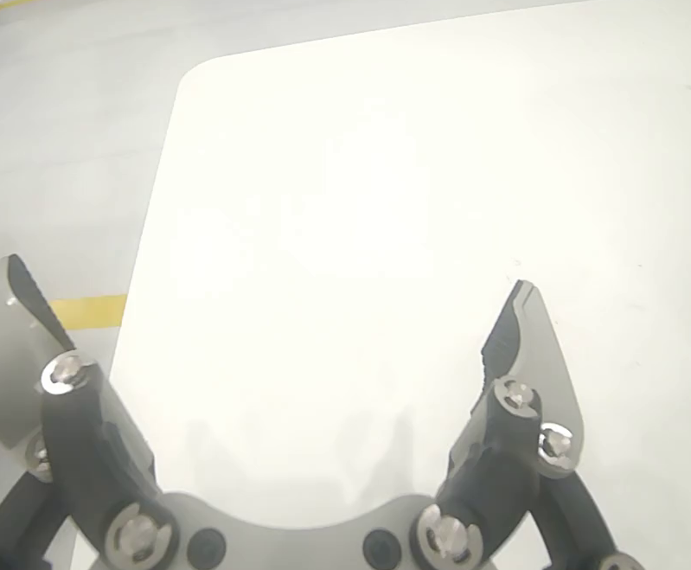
1. Is the camera more than 3 cm away from the spot at pixel (23,521)? Yes or no?
yes
2. Which is at a greater distance from the camera, the spot at pixel (667,169) or the spot at pixel (148,121)? Answer in a sentence.
The spot at pixel (148,121) is more distant.
3. Tell me how far into the scene the spot at pixel (417,162) sits, measured from the camera. (Unit: cm) Tell me briefly.
38.8 cm.
4. What's the range from the camera to the spot at pixel (662,84) (cm)? Answer in a sentence.
I'd say 40.3 cm.
5. If I'm looking through this camera, how far away is the spot at pixel (165,292) (cm)? Answer in a sentence.
It's about 32.6 cm away.
6. How far does the camera sit from the spot at pixel (516,547) (cm)? Tell me briefly.
About 22.3 cm.
